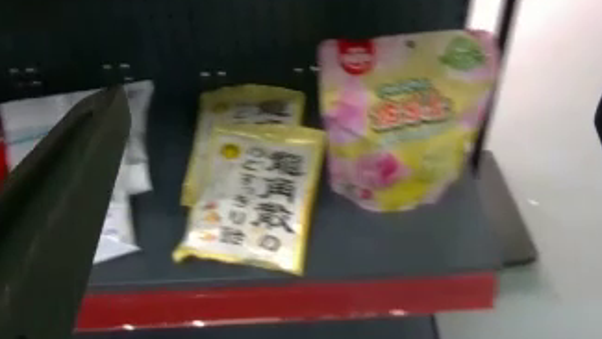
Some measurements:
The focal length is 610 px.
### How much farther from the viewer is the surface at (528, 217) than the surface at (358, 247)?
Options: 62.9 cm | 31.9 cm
62.9 cm

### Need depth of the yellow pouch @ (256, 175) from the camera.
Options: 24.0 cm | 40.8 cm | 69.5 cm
69.5 cm

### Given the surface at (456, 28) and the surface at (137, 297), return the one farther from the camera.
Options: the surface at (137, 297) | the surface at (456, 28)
the surface at (456, 28)

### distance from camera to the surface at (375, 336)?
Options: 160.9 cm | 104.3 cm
104.3 cm

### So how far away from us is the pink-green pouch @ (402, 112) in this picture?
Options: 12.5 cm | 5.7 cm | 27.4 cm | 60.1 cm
60.1 cm

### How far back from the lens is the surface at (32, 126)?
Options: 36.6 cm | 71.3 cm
71.3 cm

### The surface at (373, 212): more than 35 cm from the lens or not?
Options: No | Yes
Yes

